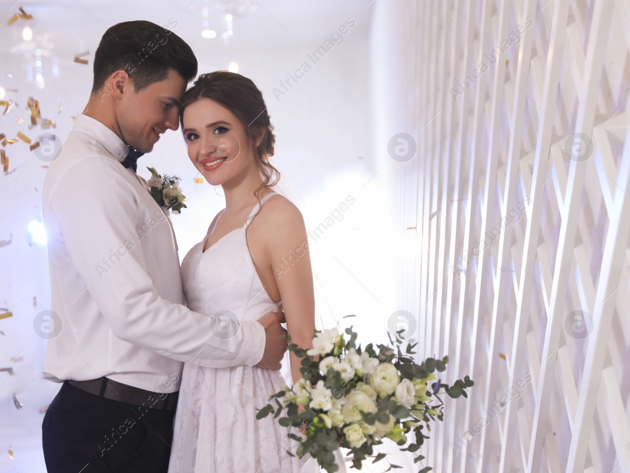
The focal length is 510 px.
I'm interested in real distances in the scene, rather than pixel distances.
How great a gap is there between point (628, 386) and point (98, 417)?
1264 mm

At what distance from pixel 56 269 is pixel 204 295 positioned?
0.43 meters

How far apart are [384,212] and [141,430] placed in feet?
11.1

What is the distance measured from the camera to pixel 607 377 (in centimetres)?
84

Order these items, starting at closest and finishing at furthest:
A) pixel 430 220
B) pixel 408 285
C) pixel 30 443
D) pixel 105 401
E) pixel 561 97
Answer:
pixel 561 97 → pixel 105 401 → pixel 430 220 → pixel 408 285 → pixel 30 443

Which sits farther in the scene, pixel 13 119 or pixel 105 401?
pixel 13 119

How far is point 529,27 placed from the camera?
114 centimetres

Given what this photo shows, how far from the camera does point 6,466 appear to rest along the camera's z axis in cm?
357

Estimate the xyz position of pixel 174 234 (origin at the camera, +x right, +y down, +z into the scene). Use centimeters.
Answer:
(-46, -1, 168)

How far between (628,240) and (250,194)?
1.18 m

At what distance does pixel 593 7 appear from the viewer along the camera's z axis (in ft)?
3.20

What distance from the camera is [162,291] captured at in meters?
1.54

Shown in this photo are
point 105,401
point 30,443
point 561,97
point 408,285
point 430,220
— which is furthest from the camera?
point 30,443

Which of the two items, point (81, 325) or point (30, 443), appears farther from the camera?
point (30, 443)

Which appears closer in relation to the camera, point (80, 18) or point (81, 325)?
point (81, 325)

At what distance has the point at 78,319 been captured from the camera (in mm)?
1465

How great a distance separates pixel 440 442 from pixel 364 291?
2856 mm

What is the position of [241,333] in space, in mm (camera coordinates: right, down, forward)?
(-203, 268, 1418)

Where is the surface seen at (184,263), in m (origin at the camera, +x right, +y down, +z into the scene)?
(-0.44, 0.09, 1.72)

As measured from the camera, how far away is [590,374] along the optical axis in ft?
2.78

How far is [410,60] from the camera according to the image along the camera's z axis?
110 inches

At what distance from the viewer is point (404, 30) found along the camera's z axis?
2.94 m

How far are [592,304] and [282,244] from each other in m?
0.87
